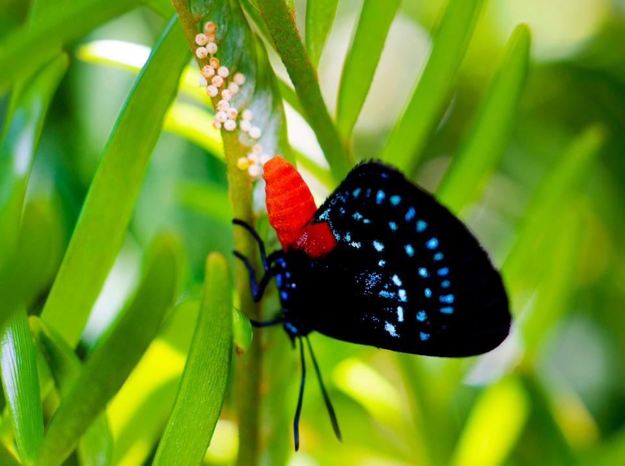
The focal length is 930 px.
In this picture, how far from the camera is the butterfly near column 376, row 268?
Looks like 92 mm.
Width of the butterfly near column 376, row 268 greater than 40 mm? Yes or no?
no
Please, the length of the cluster of eggs near column 226, row 94?
15 mm end to end.
What is the real-world size of the green leaf near column 114, row 187 at its longest?
Best guess, 32 mm.
